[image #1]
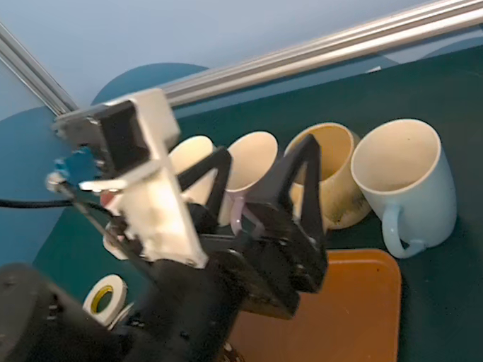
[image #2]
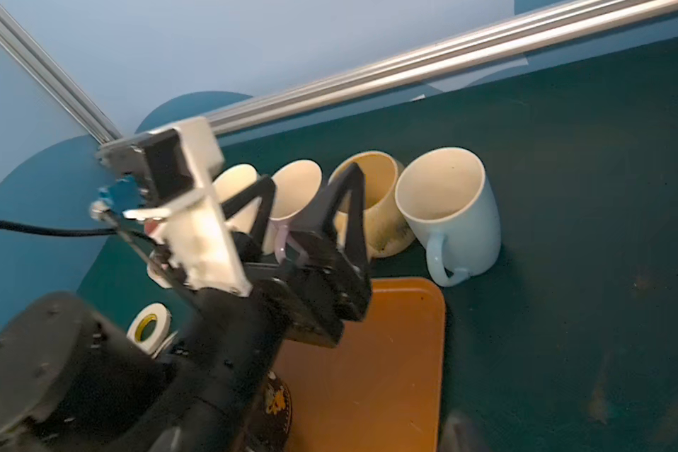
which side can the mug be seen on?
right

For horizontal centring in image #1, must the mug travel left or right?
left

